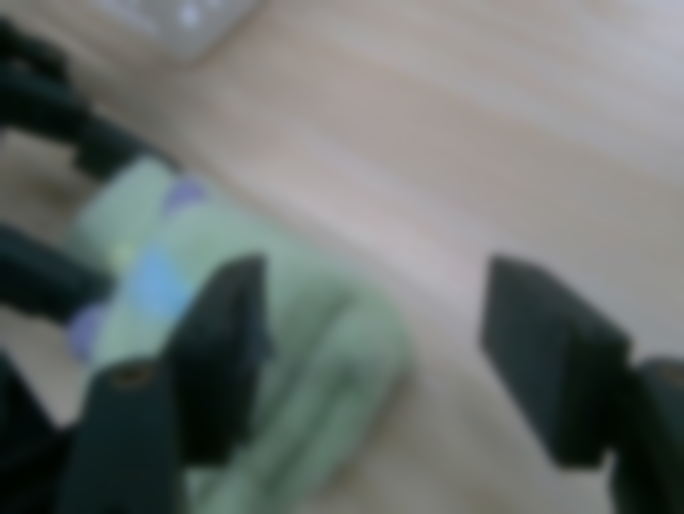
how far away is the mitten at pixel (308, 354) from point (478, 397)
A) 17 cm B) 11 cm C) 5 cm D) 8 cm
C)
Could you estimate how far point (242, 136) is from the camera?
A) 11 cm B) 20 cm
B)
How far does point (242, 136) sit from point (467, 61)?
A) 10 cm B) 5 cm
A)
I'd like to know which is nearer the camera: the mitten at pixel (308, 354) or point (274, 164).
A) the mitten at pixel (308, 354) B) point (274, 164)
A)
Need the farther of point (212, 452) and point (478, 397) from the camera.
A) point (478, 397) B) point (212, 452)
A)
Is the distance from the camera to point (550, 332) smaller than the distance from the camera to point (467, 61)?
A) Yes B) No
A)
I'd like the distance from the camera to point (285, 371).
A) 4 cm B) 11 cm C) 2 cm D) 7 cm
B)
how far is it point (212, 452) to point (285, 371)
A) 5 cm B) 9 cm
A)
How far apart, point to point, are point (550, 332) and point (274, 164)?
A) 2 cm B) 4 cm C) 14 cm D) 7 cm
C)
